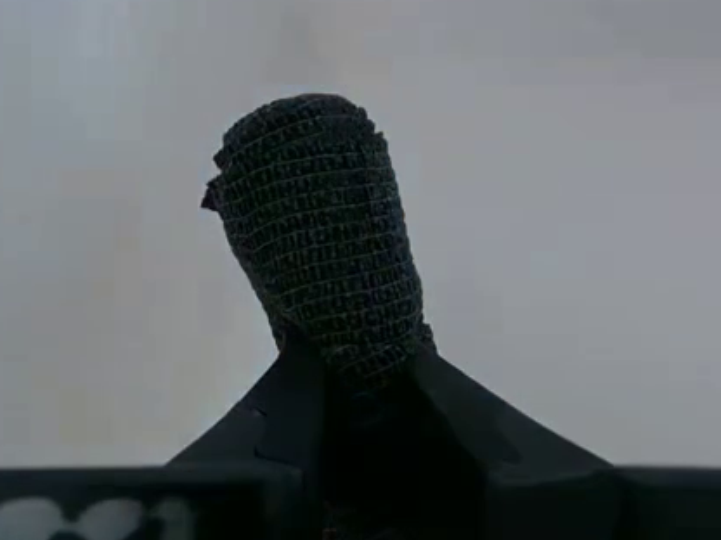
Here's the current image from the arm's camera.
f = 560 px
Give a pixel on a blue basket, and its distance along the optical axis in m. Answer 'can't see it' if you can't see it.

can't see it

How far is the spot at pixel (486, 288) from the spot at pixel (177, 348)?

Approx. 0.167 m.

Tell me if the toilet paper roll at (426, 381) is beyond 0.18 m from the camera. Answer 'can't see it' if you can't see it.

can't see it

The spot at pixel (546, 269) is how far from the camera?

Approx. 0.293 m.

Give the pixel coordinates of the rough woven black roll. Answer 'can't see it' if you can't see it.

(324, 225)

